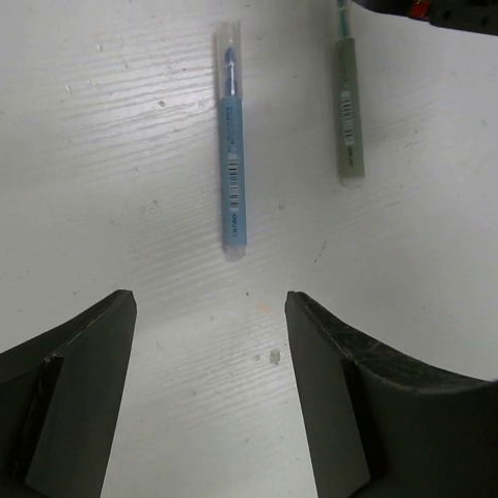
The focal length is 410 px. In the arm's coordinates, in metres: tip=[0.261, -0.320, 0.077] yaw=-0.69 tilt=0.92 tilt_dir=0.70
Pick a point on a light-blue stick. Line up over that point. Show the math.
Light-blue stick: pixel (232, 144)
Where the gripper would land: (184, 287)
Gap right in the image: about 0.024 m
Gap up in the image: about 0.074 m
Image right, in the arm's axes = (cos(yaw), sin(yaw)) = (cos(-0.69), sin(-0.69)) = (0.771, -0.637)
Image up, in the arm's axes = (-sin(yaw), cos(yaw)) = (0.637, 0.771)
Move = gap right * image right + gap up * image up = 0.024 * (0.771, -0.637) + 0.074 * (0.637, 0.771) = (0.066, 0.042) m
Goal = tip + move = (0.261, -0.320) + (0.066, 0.042) = (0.327, -0.278) m
Length of the move = sqrt(0.066^2 + 0.042^2) = 0.078 m
Lined up to begin with (within 0.02 m)? 0.078 >= 0.02, so no
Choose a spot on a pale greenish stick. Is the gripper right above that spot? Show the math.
Pale greenish stick: pixel (348, 114)
Where the gripper would land: (184, 287)
Gap right in the image: about 0.091 m
Gap up in the image: about 0.095 m
Image right, in the arm's axes = (cos(yaw), sin(yaw)) = (cos(-0.69), sin(-0.69)) = (0.771, -0.637)
Image up, in the arm's axes = (-sin(yaw), cos(yaw)) = (0.637, 0.771)
Move = gap right * image right + gap up * image up = 0.091 * (0.771, -0.637) + 0.095 * (0.637, 0.771) = (0.131, 0.015) m
Goal = tip + move = (0.261, -0.320) + (0.131, 0.015) = (0.392, -0.305) m
Length of the move = sqrt(0.131^2 + 0.015^2) = 0.132 m
Lined up (within 0.02 m)? 0.132 >= 0.02, so no
